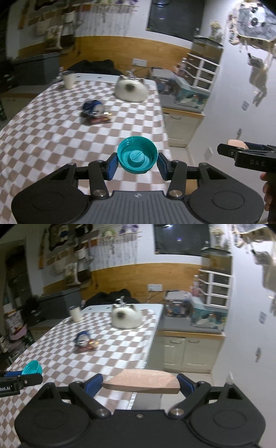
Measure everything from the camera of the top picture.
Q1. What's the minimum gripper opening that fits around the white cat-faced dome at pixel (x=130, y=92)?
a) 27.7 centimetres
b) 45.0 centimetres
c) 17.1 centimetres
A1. c) 17.1 centimetres

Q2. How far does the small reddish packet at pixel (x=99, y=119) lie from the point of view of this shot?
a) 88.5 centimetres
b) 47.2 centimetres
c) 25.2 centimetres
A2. b) 47.2 centimetres

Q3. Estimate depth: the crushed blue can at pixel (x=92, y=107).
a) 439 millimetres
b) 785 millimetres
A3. a) 439 millimetres

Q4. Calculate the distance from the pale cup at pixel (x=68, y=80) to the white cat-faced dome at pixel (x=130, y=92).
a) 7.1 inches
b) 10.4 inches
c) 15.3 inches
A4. c) 15.3 inches

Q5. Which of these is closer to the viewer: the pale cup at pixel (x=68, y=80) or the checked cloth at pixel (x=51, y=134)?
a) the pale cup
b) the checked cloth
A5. b) the checked cloth

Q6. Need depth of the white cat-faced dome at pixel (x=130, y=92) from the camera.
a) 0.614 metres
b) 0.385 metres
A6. a) 0.614 metres

